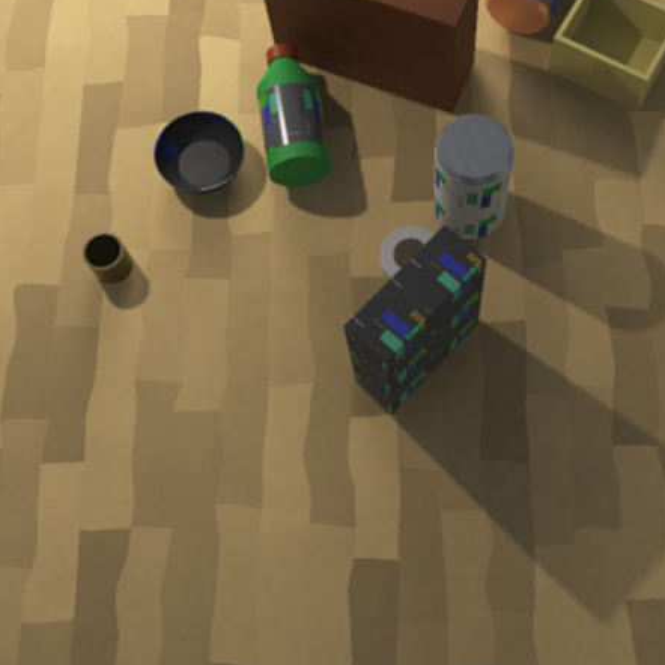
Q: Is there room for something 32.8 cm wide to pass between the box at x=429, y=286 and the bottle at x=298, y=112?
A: no
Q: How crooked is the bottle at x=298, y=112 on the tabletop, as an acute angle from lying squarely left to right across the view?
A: 81 deg
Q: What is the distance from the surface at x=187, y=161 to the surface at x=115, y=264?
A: 13.2 cm
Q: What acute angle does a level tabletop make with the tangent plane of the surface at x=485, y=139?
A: 0 deg
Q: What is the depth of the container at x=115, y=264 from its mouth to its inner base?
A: 3.1 cm
